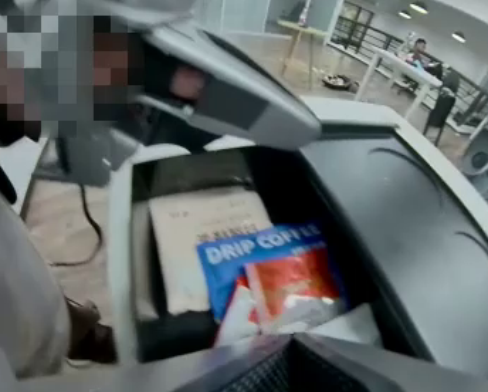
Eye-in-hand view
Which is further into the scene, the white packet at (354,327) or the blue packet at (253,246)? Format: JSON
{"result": "blue packet"}
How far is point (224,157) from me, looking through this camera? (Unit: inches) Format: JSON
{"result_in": 6.6}
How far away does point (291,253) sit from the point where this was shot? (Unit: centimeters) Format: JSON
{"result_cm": 13.5}
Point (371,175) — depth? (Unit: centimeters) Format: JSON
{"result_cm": 14.5}
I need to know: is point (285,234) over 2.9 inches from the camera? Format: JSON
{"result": true}
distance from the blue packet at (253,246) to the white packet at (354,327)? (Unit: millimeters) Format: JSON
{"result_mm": 82}
